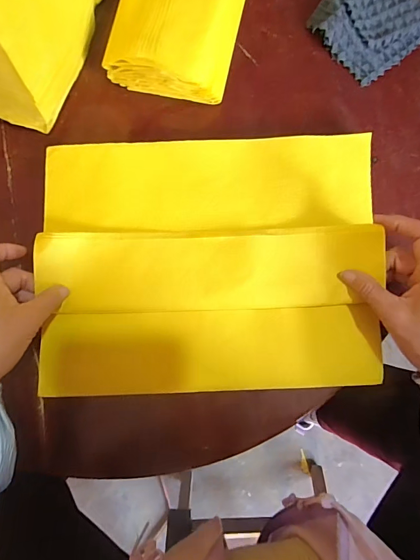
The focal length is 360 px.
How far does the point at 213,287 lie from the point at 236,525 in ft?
1.197

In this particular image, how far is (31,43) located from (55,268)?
202 millimetres

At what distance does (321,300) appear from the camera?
379 mm

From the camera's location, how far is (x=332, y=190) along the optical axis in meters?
0.397

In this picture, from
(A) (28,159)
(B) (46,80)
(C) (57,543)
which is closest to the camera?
(B) (46,80)

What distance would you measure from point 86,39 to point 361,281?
0.406 m

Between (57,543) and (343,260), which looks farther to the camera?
(57,543)

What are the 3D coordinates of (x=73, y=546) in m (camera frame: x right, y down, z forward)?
(-0.174, 0.339, 0.459)

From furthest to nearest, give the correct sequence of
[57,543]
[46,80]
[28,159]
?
[57,543]
[28,159]
[46,80]

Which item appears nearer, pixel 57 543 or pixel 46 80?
pixel 46 80

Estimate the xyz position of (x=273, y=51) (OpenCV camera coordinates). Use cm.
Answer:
(7.6, -27.4, 42.8)

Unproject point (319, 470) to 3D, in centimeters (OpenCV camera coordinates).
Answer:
(25.1, 43.8, 84.3)

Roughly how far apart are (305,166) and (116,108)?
0.232 meters

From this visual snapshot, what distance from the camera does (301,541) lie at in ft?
0.982

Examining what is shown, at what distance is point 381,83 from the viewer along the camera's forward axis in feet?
1.391

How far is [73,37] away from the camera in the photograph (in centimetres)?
37.5

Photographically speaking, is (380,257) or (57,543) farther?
(57,543)

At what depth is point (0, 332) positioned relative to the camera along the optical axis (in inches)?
11.29

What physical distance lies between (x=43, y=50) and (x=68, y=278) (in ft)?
0.713

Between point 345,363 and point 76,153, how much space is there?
364mm

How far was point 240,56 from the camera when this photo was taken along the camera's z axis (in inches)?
16.68

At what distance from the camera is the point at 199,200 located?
0.388 metres

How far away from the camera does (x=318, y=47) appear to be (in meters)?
0.428
